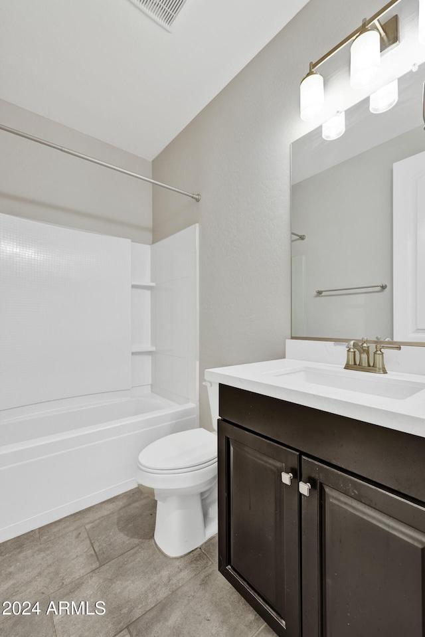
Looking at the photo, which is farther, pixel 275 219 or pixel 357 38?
pixel 275 219

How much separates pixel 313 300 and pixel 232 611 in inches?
51.1

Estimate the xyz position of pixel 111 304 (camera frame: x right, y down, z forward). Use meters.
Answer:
(-0.85, -0.12, 2.45)

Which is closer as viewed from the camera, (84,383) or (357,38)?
(357,38)

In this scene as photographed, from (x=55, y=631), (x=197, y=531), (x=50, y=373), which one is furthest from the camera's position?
(x=50, y=373)

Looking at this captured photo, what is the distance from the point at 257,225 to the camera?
1.70 meters

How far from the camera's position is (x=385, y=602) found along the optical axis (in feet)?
2.18

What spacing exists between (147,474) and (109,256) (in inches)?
69.0

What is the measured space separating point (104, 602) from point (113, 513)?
0.55 m

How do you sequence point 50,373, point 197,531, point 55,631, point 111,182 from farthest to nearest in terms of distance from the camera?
point 111,182 > point 50,373 > point 197,531 > point 55,631

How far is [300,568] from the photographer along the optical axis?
84 cm

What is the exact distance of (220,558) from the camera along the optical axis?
1.13 metres

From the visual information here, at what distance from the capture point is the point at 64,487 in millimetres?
1626

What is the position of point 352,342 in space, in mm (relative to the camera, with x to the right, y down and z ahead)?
(561, 96, 1162)

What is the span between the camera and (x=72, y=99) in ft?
6.63

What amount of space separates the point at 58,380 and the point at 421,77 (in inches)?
102

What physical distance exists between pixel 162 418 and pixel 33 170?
6.71 feet

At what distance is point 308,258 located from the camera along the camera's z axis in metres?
1.44

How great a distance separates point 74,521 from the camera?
5.21ft

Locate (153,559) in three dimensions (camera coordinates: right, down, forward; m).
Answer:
(-0.27, 1.10, 1.33)

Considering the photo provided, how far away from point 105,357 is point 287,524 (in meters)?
1.91

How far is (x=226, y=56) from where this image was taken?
1700 mm

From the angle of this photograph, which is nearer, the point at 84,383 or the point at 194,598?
the point at 194,598
